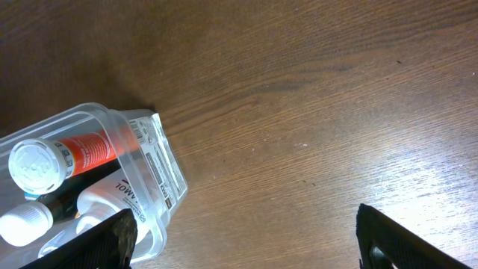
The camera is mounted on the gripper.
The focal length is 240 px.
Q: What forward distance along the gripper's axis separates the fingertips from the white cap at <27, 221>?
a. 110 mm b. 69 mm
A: b.
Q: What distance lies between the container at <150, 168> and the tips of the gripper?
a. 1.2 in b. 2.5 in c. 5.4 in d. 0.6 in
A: c.
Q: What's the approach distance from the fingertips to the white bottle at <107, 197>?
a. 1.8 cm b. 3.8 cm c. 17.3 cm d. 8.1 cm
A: d.
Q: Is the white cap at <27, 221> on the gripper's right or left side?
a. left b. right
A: a.
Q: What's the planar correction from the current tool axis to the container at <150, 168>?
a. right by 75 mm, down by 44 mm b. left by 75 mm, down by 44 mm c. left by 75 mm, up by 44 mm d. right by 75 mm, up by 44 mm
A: b.
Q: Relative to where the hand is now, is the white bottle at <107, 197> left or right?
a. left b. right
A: a.
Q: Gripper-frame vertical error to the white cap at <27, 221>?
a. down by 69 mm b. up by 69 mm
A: a.
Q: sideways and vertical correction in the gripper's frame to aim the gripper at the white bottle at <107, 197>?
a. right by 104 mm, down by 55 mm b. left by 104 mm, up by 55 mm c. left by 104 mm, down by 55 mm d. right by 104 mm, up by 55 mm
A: c.
